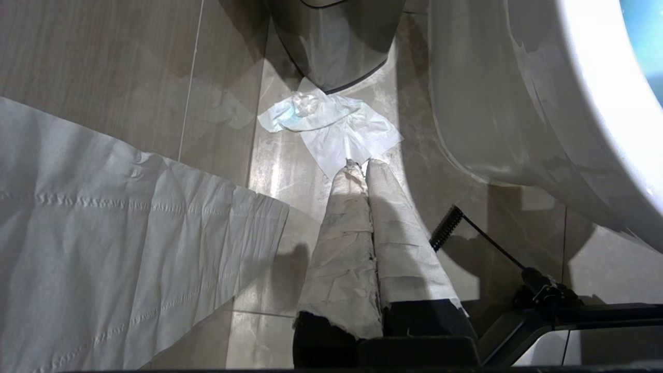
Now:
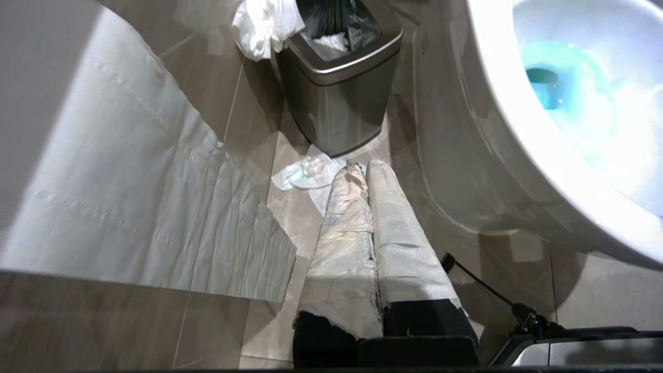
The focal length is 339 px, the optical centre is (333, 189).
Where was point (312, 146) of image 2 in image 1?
[304, 79]
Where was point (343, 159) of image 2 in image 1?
[341, 96]
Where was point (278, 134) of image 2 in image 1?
[264, 63]
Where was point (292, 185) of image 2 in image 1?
[282, 127]
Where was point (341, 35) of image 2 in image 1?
out of view
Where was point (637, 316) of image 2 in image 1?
[646, 271]
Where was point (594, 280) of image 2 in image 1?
[607, 234]
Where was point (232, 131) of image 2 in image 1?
[201, 65]
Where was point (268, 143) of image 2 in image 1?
[251, 75]
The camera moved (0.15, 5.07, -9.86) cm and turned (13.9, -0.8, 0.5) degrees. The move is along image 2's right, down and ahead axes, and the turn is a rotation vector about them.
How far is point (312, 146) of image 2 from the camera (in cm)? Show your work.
In image 1: (304, 79)
Lens distortion: small
With the camera's turn undone = (304, 79) rotated by (-13.9, 0.8, -0.5) degrees = (309, 165)
Parallax in y = 165 - 146 = 19 px
Pixels from centre = 165 - 189 = -24 px
Depth = (focal length · move down - pixels from centre · move ahead) / parallax = (339 · 5.07 - (-24) · (-9.86)) / 19 = (1718.73 - 236.64) / 19 = 1482.09 / 19 = 78.0 cm
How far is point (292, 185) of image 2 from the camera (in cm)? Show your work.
In image 1: (282, 127)
Lens distortion: small
With the camera's turn undone = (282, 127) rotated by (-13.9, 0.8, -0.5) degrees = (287, 210)
Parallax in y = 210 - 185 = 25 px
Pixels from centre = 210 - 189 = 21 px
Depth = (focal length · move down - pixels from centre · move ahead) / parallax = (339 · 5.07 - 21 · (-9.86)) / 25 = (1718.73 - (-207.06)) / 25 = 1925.79 / 25 = 77.0 cm
